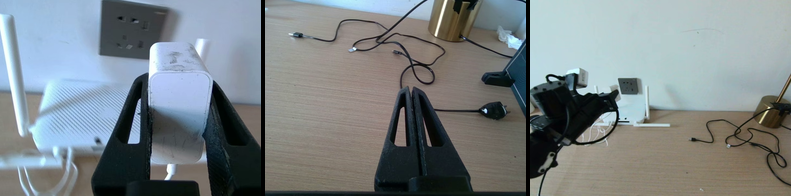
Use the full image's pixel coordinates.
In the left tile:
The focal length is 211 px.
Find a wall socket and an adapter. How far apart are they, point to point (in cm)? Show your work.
Wall socket: at (131, 28), depth ≈ 29.5 cm
Adapter: at (180, 101), depth ≈ 9.9 cm
Gap in the image plane ≈ 10.2 cm
Depth gap = 29.5 − 9.9 = 19.6 cm
Straight-line distance = √(gap in the image plane² + depth gap²) = √(10.2² + 19.6²) = 22.1 cm
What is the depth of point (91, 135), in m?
0.314
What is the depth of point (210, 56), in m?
0.357
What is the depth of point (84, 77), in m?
0.360
